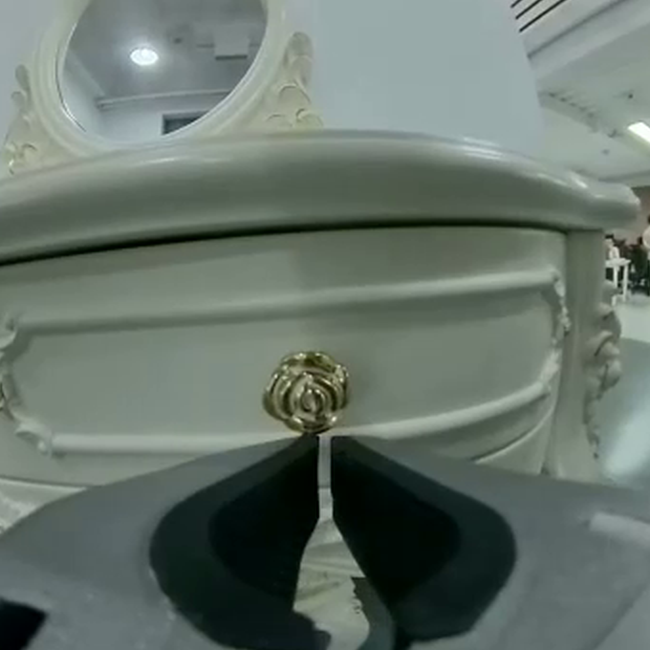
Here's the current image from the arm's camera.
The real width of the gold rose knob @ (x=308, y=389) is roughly 1.2 in.
